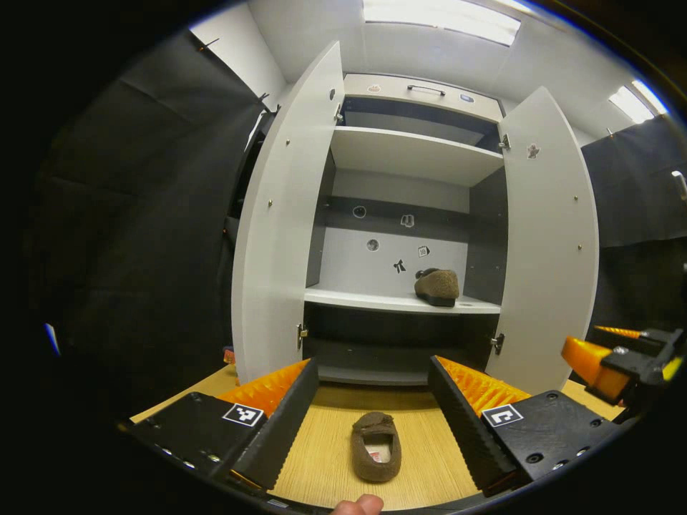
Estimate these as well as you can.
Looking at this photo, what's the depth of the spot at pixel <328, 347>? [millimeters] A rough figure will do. 578
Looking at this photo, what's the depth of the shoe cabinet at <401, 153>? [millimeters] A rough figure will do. 582
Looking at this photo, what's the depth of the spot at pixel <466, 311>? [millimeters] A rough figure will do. 433
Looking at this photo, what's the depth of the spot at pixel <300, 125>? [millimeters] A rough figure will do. 289
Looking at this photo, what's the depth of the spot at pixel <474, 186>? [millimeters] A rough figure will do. 672
